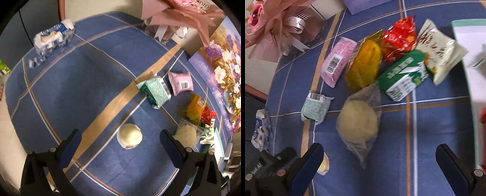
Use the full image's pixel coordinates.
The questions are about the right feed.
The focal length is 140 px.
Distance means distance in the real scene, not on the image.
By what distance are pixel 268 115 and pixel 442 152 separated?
1.788ft

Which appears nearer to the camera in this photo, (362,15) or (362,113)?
(362,113)

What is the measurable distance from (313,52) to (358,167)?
1.137 feet

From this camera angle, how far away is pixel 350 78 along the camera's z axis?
0.669 ft

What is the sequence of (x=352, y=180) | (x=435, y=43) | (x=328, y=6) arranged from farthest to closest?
(x=328, y=6) > (x=352, y=180) > (x=435, y=43)

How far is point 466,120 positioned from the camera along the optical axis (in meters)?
0.128

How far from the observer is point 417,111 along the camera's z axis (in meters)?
0.166

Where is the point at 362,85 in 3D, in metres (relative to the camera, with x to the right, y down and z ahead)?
(-0.004, -0.017, 0.192)

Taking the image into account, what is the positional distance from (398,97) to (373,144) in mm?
74

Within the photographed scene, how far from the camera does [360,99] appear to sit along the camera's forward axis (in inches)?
6.35

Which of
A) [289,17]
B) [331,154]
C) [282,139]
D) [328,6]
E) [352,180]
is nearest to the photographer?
[352,180]

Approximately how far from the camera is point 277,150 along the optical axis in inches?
12.68

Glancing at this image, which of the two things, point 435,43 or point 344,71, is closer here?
point 435,43

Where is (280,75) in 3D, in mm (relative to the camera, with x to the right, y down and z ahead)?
(-360, -97, 484)

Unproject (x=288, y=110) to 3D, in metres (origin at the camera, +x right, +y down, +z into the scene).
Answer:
(-0.222, 0.034, 0.341)

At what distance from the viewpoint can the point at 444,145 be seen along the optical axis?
0.086 meters

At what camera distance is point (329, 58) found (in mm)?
251

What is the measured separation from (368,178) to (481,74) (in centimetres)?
21.5

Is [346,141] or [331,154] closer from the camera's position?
[346,141]

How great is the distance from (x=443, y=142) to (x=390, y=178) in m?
0.082

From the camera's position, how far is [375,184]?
15.9 cm

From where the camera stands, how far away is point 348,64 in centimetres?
20.6

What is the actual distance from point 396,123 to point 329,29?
36.5 cm
